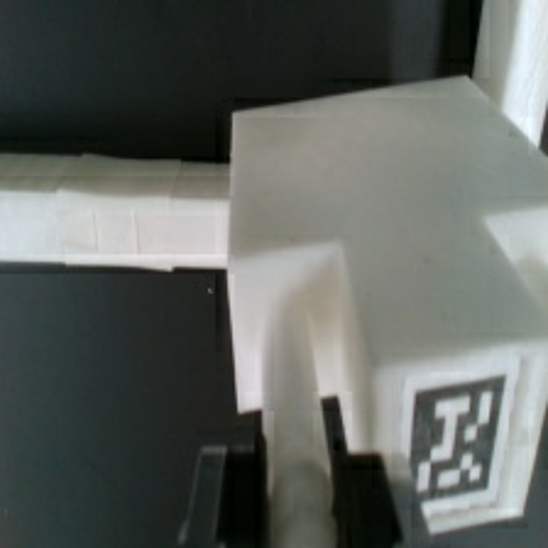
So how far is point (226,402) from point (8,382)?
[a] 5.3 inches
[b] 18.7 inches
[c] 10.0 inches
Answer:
[a] 5.3 inches
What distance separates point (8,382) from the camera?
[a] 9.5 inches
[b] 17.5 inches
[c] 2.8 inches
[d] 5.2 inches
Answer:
[a] 9.5 inches
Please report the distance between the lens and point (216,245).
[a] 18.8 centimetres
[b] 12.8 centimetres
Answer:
[a] 18.8 centimetres
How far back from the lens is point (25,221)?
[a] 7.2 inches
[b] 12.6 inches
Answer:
[a] 7.2 inches
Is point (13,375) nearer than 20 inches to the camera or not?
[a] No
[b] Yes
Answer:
[b] Yes
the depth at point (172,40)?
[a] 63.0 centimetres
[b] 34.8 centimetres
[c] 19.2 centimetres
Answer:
[c] 19.2 centimetres
